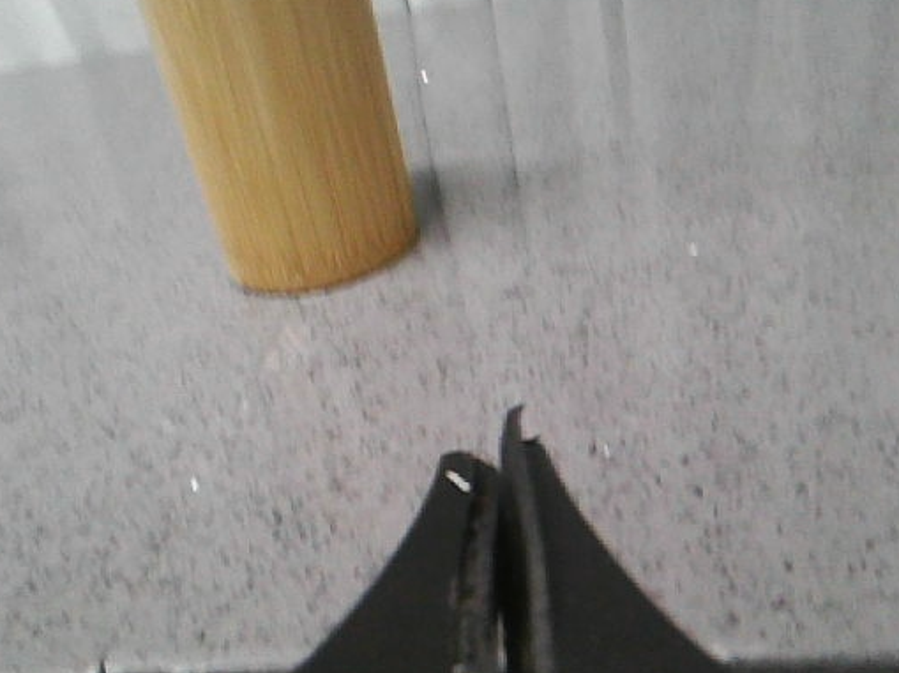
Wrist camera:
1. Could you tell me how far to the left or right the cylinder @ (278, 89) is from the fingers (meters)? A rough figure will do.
0.07 left
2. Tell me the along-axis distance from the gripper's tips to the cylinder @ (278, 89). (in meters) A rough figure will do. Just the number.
0.20
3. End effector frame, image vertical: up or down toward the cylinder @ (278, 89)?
up
